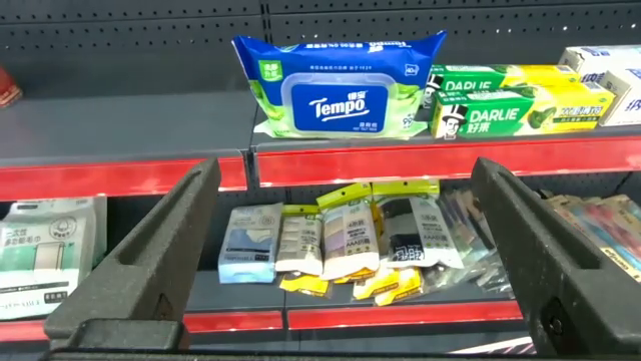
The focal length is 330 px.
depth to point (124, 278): 7.6 cm
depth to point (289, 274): 71.1 cm
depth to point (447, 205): 81.0 cm
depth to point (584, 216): 73.5 cm
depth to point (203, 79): 50.1 cm
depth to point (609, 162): 37.6 cm
